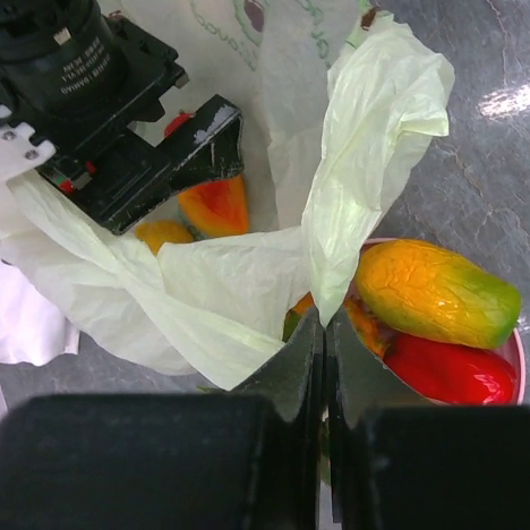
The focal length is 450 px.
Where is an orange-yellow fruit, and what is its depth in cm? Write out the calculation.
Position in the image: (417, 285)
Opposite edges: (423, 336), (451, 251)
Apparent span = sqrt((451 - 423)**2 + (336 - 251)**2) = 89 px
Real span ~ 5.8 cm
Distance = focal length * real span / apparent span = 450 * 5.8 / 89 = 29.3 cm
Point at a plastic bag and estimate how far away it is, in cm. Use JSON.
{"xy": [333, 142], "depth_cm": 14.5}
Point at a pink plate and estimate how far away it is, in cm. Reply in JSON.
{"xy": [512, 349], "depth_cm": 31.5}
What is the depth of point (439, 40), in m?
0.33
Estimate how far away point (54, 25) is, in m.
0.19
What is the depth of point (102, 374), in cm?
48.6
